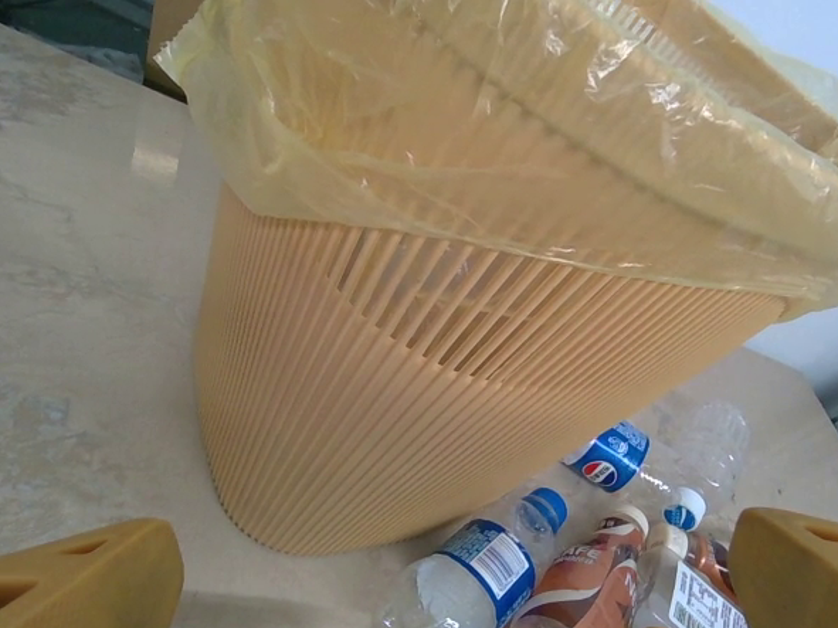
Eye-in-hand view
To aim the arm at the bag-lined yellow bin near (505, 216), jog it 0.5 in to the right and 1.6 in up.
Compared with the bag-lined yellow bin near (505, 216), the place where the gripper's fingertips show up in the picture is lower.
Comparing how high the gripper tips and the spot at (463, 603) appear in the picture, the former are higher.
